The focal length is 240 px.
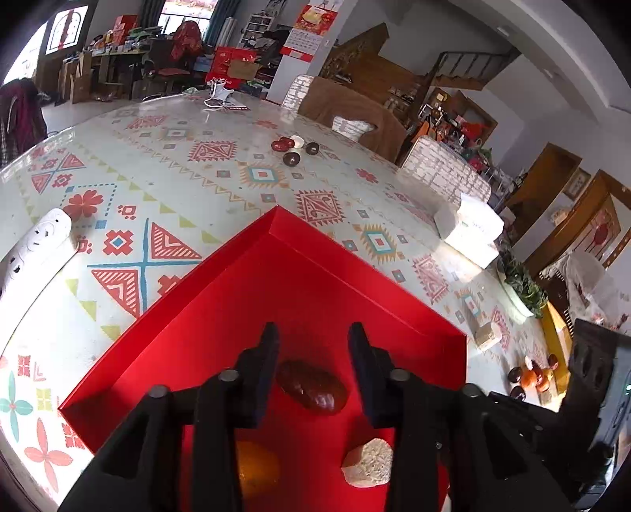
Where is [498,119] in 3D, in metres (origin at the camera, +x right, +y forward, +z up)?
(3.510, 2.986, 2.789)

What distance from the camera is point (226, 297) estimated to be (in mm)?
174

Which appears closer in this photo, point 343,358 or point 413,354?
point 343,358

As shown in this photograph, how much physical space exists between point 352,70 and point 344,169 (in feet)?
12.631

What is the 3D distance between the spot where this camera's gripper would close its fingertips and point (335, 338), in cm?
6.7

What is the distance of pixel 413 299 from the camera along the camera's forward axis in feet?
0.692

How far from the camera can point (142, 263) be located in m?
0.162

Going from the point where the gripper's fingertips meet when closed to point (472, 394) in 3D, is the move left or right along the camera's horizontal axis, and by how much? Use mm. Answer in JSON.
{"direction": "right", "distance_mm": 54}

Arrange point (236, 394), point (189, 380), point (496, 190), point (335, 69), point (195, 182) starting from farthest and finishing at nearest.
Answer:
point (496, 190) → point (335, 69) → point (195, 182) → point (189, 380) → point (236, 394)

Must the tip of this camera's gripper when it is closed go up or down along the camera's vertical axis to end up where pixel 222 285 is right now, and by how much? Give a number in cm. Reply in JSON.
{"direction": "up", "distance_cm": 1.9}

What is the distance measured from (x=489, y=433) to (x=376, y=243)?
27.7 cm

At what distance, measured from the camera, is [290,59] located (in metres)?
1.763

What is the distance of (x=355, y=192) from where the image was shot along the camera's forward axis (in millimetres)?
387

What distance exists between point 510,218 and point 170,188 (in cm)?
413.8

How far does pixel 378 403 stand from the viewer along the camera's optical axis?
7.0 cm

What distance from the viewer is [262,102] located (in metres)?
0.598

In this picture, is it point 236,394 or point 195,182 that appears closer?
point 236,394

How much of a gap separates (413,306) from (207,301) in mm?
180

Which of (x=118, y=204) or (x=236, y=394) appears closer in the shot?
(x=236, y=394)

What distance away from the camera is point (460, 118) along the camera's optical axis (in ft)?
7.473

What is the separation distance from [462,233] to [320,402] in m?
0.400

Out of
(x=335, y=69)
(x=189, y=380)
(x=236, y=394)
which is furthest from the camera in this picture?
(x=335, y=69)

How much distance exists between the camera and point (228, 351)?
14.9 centimetres

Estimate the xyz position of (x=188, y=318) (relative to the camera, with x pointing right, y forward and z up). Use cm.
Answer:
(-8.8, 15.0, -3.7)

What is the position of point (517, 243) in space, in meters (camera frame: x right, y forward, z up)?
(2.758, 2.433, 0.300)

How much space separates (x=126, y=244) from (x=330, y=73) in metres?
3.624

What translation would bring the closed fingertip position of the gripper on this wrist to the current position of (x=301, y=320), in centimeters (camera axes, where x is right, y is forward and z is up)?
(-1.1, 5.8, -0.9)
